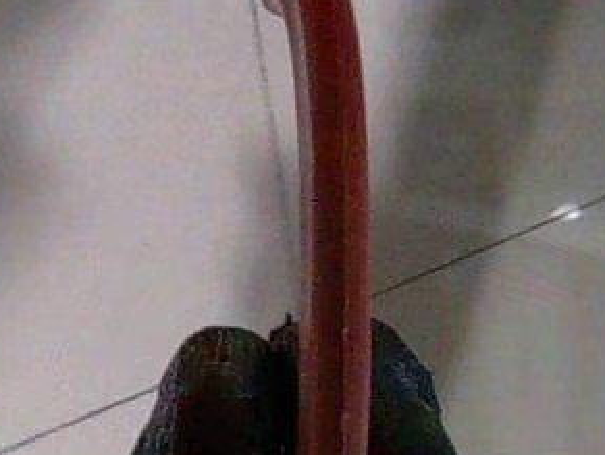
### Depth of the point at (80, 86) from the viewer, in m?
Around 0.675 m.

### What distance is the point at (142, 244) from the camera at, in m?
Around 0.732 m.

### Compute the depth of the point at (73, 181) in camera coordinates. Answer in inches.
Around 26.9 in.

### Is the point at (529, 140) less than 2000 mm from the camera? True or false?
True.

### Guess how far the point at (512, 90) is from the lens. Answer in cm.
Around 96.4 cm.

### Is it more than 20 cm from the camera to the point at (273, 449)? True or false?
False.

